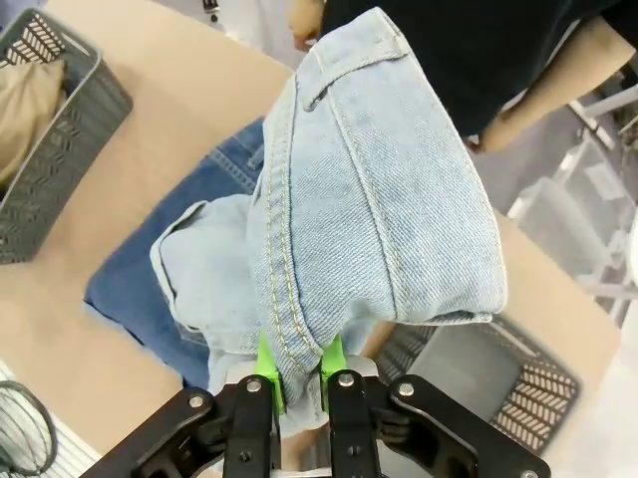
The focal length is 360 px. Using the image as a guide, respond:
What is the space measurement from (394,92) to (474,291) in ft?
0.241

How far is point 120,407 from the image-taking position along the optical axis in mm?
402

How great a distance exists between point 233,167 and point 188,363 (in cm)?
21.9

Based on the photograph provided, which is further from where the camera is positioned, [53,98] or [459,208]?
[53,98]

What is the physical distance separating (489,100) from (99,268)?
54.5 cm

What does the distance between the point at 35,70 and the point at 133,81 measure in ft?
0.486

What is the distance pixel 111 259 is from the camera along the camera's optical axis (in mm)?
374

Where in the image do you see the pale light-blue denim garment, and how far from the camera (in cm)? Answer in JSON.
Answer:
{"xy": [379, 220], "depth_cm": 11.1}

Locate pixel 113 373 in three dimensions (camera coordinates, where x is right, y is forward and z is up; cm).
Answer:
(-27.0, 40.4, -16.5)

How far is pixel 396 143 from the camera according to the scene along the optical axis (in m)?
0.115

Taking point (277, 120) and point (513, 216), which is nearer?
point (277, 120)

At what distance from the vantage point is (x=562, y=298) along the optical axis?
1.472 ft

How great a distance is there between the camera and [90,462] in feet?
1.721

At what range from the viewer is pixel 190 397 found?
9.8 centimetres

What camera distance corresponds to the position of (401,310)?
111 mm

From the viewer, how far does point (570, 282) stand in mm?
451

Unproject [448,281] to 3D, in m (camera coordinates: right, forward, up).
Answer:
(0.040, 0.107, -0.010)

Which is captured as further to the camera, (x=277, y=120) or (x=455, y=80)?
(x=455, y=80)
